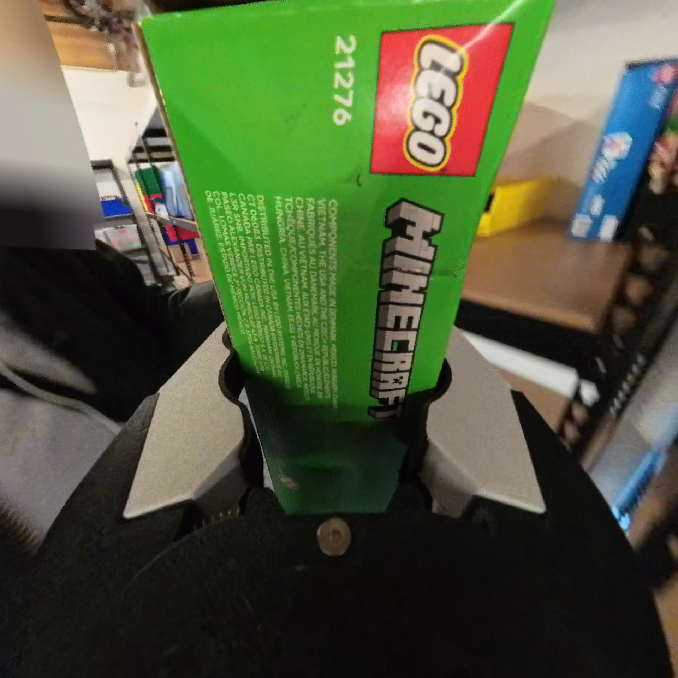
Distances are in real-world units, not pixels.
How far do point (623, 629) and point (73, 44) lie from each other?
19.939 ft

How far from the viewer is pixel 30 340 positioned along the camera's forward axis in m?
0.328

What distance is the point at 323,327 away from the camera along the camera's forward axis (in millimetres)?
82

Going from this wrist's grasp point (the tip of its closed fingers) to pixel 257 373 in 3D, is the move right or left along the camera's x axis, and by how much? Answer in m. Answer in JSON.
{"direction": "left", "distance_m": 0.027}

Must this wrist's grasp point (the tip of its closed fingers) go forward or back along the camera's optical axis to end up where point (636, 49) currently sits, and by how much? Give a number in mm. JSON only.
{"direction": "forward", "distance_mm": 421}

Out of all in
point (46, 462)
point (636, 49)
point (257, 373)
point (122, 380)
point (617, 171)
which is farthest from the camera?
point (636, 49)

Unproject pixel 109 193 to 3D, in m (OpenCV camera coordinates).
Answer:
(-3.483, -2.207, 4.320)

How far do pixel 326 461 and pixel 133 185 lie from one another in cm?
566.9

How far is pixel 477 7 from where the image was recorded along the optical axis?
0.146ft

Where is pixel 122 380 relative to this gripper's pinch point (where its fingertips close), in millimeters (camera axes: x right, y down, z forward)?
(-301, 71, 245)

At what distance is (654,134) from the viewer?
0.451m

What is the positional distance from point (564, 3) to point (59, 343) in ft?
3.804

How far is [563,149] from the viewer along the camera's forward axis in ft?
2.349

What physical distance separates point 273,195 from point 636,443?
1.189m

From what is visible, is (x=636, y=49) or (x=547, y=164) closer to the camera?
(x=636, y=49)

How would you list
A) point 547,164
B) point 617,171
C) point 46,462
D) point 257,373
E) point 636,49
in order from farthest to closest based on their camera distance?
point 547,164 → point 636,49 → point 617,171 → point 46,462 → point 257,373

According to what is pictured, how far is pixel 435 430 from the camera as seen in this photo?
74mm

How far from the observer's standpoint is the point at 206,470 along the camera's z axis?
0.213 ft

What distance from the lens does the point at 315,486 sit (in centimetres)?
12.6

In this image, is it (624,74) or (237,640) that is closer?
(237,640)

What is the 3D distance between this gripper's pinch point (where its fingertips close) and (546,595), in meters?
0.126

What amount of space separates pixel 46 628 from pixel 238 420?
1.73 inches

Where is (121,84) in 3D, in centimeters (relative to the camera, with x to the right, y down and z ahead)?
(-294.1, -343.8, 385.0)

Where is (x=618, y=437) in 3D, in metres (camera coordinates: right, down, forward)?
(0.823, 0.289, 0.836)

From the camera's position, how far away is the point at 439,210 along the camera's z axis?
0.061 meters

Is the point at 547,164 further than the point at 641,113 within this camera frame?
Yes

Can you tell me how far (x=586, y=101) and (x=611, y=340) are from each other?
732 mm
